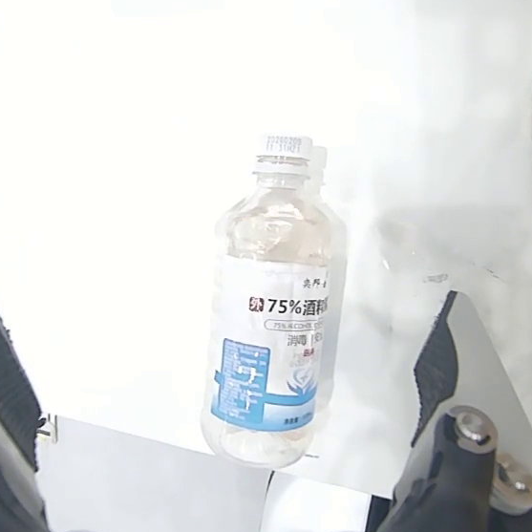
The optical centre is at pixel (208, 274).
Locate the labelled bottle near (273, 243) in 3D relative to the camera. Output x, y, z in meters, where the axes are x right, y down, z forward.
0.028, -0.015, 0.229
